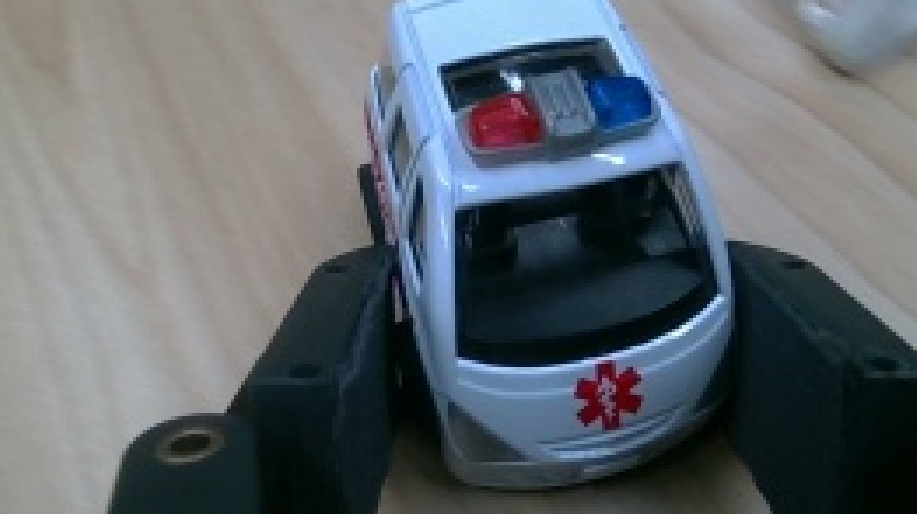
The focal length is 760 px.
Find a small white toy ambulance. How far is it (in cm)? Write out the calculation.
Position in the image: (544, 204)
Edges: (399, 266), (702, 177)
Size in pixels = √((702 − 399)² + (266 − 177)²) = 316 px
True size ≈ 3.4 cm
Depth = focal length × true size ÷ size in pixels = 760 × 3.4 ÷ 316 = 8.2 cm
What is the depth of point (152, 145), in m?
0.134
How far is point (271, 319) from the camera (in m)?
0.116
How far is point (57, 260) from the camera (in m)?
0.122
